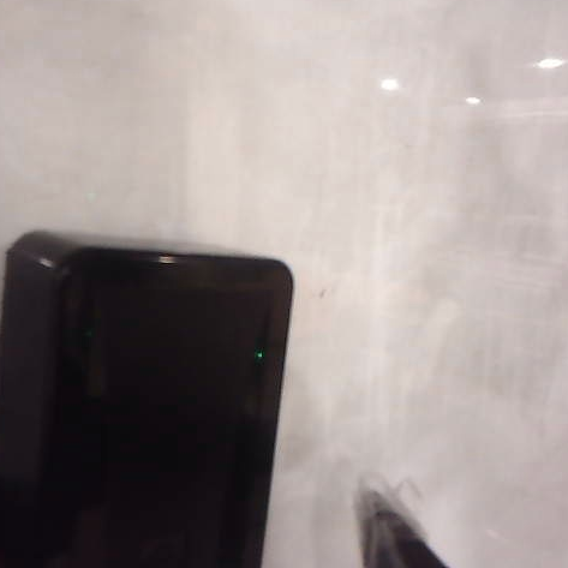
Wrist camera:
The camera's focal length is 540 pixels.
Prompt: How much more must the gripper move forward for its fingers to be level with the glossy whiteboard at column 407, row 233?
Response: 4 inches

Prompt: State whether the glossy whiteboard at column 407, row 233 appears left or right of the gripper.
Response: right

